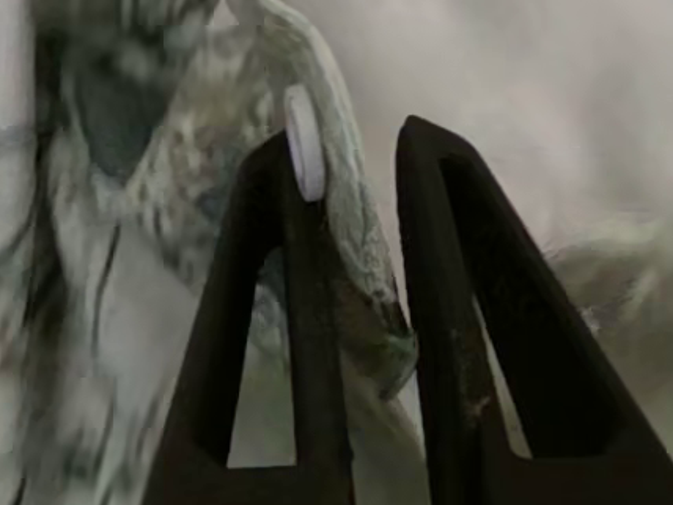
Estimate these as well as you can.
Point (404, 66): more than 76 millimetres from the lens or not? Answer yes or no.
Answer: yes
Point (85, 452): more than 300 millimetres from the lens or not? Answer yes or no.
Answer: no
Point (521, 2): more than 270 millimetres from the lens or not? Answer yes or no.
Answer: no
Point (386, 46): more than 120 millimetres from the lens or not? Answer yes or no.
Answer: yes
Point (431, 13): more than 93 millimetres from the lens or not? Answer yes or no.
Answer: yes
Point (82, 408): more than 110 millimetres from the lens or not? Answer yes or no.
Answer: yes
